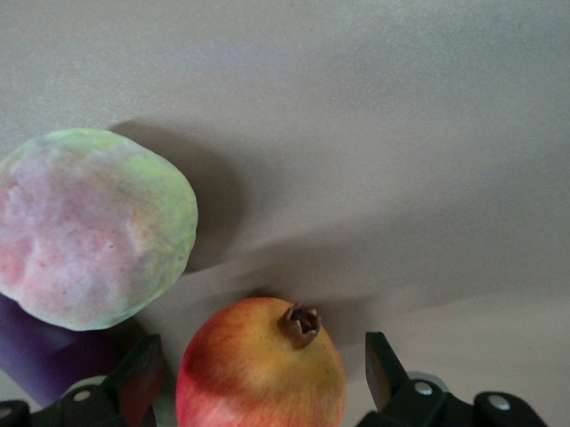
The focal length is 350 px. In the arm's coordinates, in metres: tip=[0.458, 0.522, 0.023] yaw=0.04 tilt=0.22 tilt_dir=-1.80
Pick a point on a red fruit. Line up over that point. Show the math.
Red fruit: at (260, 366)
Spot straight below the gripper: (264, 340)
Error right in the picture ≈ 0.002 m
Error up in the picture ≈ 0.013 m (measured in the arm's xy plane; from this camera angle, the point appears below the landing spot)
Picture right, in the arm's axes = (cos(yaw), sin(yaw)) = (cos(0.04), sin(0.04)) = (0.999, 0.040)
Picture up, in the arm's axes = (-sin(yaw), cos(yaw)) = (-0.040, 0.999)
Move = error right · picture right + error up · picture up = 0.002 · (0.999, 0.040) + 0.013 · (-0.040, 0.999) = (0.001, 0.013) m
New position = tip + move = (0.458, 0.522) + (0.001, 0.013) = (0.459, 0.535) m
Length of the move = √(0.001² + 0.013²) = 0.013 m
Lined up before moving (within 0.02 m)? 0.013 < 0.02, so yes
